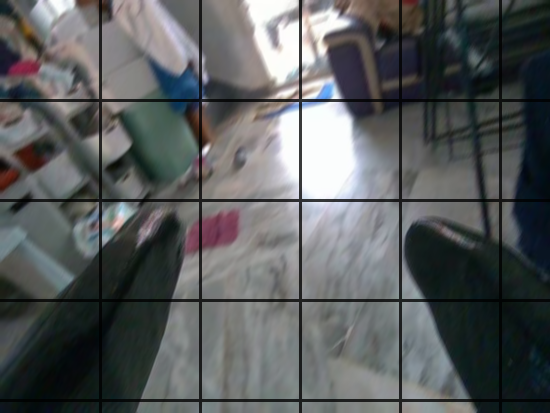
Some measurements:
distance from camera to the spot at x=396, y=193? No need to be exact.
about 133 centimetres
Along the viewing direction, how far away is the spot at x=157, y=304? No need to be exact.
about 8 centimetres
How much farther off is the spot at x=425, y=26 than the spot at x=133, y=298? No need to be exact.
about 97 centimetres
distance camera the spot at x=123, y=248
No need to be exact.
about 7 centimetres
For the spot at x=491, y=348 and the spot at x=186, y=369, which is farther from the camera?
the spot at x=186, y=369
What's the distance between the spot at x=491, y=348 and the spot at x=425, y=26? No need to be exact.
about 118 centimetres
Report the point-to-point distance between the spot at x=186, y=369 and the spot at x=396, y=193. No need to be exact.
about 94 centimetres
